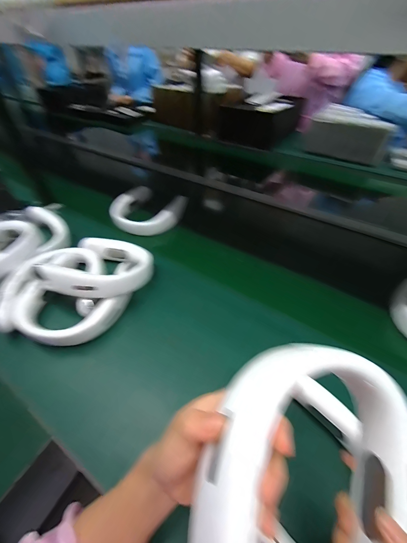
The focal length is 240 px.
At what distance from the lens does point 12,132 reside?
0.787 meters

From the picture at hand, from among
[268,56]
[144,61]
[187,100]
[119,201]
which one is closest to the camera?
[119,201]

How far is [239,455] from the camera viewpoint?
15.0cm

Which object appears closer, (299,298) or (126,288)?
(126,288)

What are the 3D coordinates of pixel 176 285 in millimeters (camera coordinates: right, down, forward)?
(-61, 32, 546)

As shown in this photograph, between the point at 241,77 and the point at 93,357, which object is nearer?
the point at 93,357

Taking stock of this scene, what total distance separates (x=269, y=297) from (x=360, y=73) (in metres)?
1.364

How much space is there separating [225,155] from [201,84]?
0.373 m

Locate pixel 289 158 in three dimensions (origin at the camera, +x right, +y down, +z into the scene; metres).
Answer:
(0.492, -0.648, 1.368)

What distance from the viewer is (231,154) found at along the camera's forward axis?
56.80 inches

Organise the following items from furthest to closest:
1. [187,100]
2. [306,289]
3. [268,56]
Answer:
[187,100] → [268,56] → [306,289]

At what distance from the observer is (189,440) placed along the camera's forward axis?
17.0cm

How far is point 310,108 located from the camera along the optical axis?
4.545 ft

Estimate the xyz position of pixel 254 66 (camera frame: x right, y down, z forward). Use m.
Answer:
(0.319, -1.274, 1.485)

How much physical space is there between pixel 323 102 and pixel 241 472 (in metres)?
1.770

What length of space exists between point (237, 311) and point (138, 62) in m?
2.005

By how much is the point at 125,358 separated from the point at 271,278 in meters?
0.368

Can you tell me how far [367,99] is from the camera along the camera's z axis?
113.6 cm

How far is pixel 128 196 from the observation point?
754mm

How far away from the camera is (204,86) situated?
1.221 meters

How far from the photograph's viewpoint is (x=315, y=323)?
1.665 ft

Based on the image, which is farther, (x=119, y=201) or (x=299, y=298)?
(x=119, y=201)

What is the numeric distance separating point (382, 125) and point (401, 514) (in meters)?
1.233
